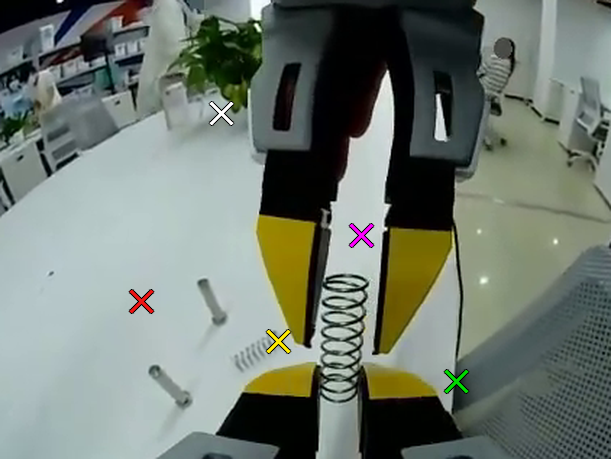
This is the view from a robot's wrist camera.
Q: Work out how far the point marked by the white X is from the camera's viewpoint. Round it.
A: 40 in.
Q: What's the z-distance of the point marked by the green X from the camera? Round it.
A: 9 in.
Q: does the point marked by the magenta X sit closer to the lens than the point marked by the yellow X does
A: No.
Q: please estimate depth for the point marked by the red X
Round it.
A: 13 in.
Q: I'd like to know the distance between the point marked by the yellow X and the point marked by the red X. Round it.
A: 7 in.
